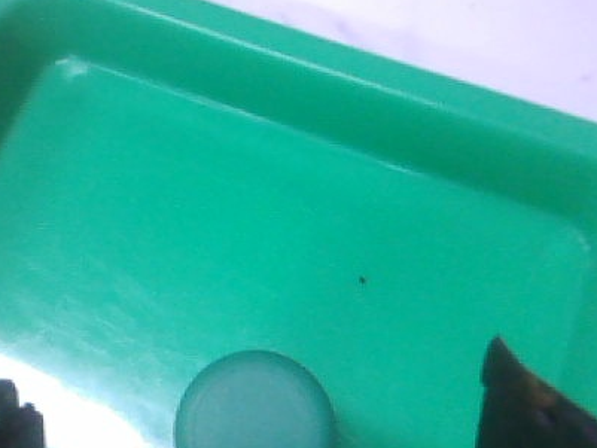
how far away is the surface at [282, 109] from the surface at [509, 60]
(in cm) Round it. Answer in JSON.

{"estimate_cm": 9}

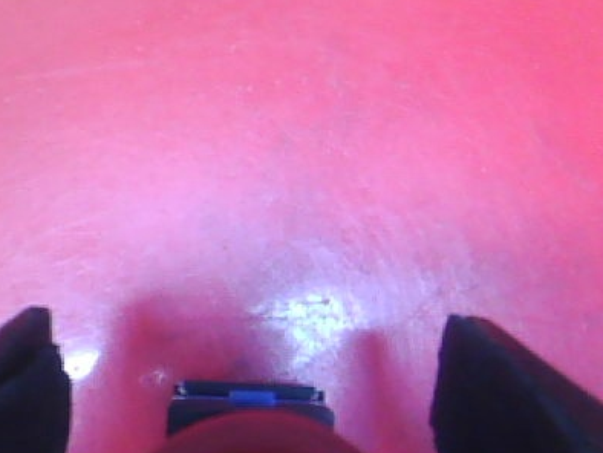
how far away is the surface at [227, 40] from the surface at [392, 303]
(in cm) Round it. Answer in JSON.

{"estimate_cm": 7}

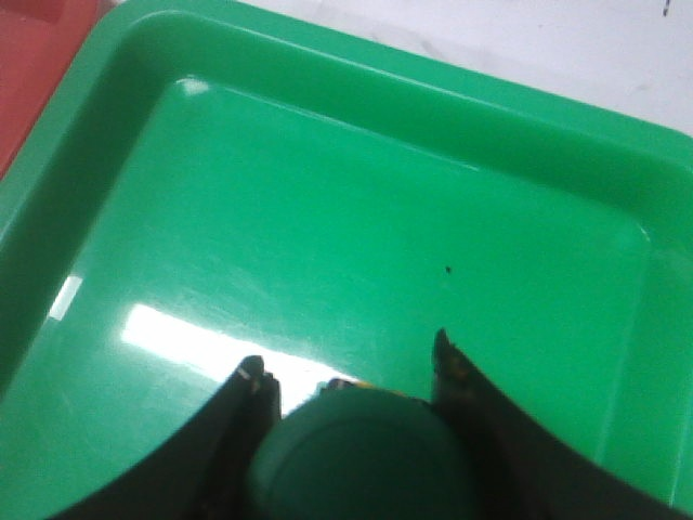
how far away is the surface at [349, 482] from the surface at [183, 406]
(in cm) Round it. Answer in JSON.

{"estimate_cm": 15}

